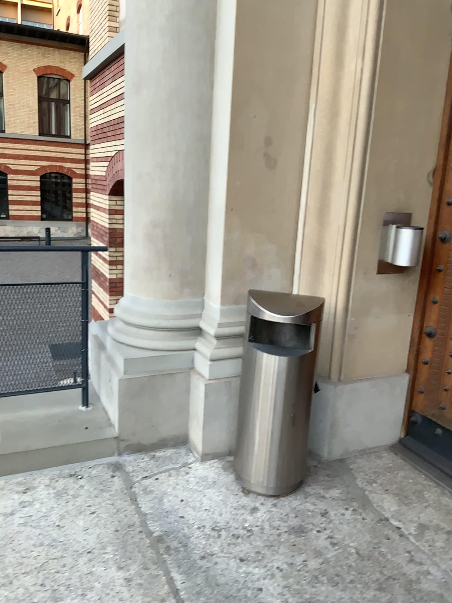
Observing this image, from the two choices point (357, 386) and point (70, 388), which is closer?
point (357, 386)

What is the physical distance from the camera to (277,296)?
2.49 meters

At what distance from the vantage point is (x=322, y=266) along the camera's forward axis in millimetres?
2855

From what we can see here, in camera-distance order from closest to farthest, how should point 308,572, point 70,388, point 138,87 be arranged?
point 308,572, point 138,87, point 70,388

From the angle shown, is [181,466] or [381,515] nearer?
[381,515]

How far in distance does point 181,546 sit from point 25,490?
2.89 feet

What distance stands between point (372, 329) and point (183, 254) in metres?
1.20

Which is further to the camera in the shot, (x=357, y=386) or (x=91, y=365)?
(x=91, y=365)

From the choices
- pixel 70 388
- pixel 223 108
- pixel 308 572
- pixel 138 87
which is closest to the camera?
pixel 308 572

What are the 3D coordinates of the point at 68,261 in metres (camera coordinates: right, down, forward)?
(-0.92, -0.20, 2.94)

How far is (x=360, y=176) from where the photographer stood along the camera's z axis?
2707mm

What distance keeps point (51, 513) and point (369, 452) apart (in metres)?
1.87

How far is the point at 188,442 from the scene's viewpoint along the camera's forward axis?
2990mm

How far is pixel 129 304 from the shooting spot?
3.10 meters

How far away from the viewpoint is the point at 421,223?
116 inches

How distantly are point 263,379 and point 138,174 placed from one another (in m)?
1.39

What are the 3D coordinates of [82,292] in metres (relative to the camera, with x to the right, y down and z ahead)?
(-0.86, -0.02, 3.03)

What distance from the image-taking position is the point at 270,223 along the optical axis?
9.63 feet

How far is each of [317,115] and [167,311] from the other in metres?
1.40

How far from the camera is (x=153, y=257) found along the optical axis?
2.96 meters

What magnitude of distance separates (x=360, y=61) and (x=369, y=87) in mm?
139

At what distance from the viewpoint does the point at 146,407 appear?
2.94 meters

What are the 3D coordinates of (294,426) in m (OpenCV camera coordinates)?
(0.37, 0.69, 2.65)
